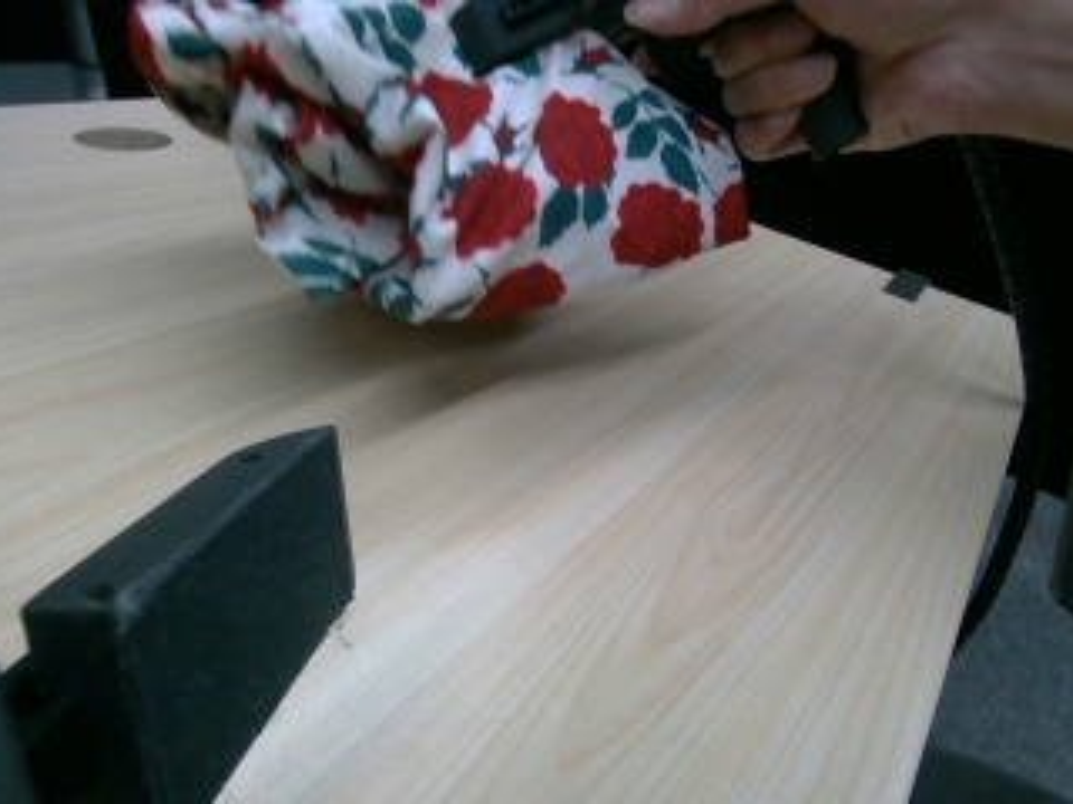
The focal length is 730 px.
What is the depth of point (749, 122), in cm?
29.1
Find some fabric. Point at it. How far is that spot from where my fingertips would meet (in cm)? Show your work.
Where the fingertips would meet: pixel (699, 450), depth: about 11.4 cm
Fabric: pixel (467, 195), depth: about 23.4 cm
Forward = object depth - fingertip depth = 23.4 - 11.4 = 12.0 cm
Right of the fingertips: about -6.4 cm
Down from the fingertips: about -7.4 cm
Straight-line distance = sqrt(forward^2 + right^2 + down^2) = sqrt(12.0^2 + (-6.4)^2 + (-7.4)^2) = 15.5 cm
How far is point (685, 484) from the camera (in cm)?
25.4
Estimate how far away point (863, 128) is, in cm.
28.1
